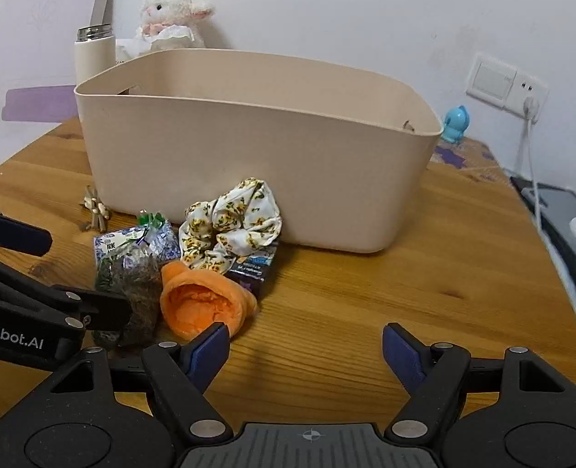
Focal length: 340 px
> How far is the point at x=285, y=9 from where the picture was taken?
55.4 cm
> Tell me the distance between the camera and the point at x=238, y=407.
17.5 cm
> Please report the distance between the lens and the point at x=529, y=328.
23.8 cm
> Let me check the distance from the point at x=364, y=295 to the point at x=104, y=102.
24.2 cm
> How far does the point at x=364, y=295 lie from the point of view of this shot?
25.3 cm
> From where the camera is, is the point at x=442, y=0 the more distant one compared to the point at x=363, y=405? (Y/N)
Y
